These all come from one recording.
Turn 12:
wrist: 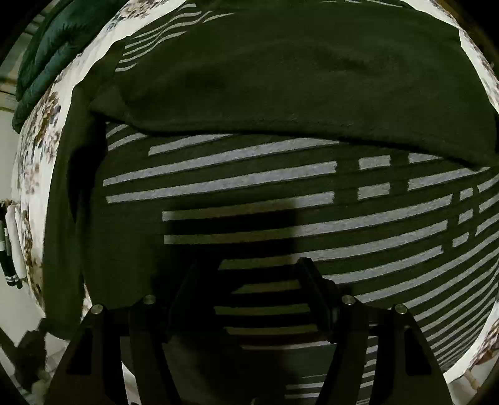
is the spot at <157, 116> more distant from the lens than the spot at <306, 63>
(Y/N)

Y

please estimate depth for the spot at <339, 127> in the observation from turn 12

~10.6 cm

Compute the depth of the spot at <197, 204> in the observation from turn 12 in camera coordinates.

~13.0 cm

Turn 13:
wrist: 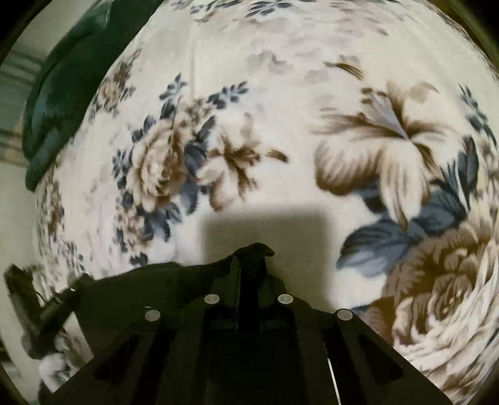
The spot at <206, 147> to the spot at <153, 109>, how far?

~10.6 cm

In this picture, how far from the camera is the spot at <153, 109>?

~18.1 cm

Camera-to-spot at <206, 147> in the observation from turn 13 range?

~15.2 cm

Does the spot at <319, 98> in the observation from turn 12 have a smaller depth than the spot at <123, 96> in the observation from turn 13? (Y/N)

Y

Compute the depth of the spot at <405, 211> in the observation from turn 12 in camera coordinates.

~10.0 cm

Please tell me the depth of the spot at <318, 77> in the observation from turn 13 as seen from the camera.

~12.0 cm

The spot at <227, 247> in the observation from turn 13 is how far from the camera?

~13.6 cm

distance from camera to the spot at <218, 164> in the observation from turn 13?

~14.5 cm

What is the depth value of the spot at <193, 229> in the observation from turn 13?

~14.8 cm

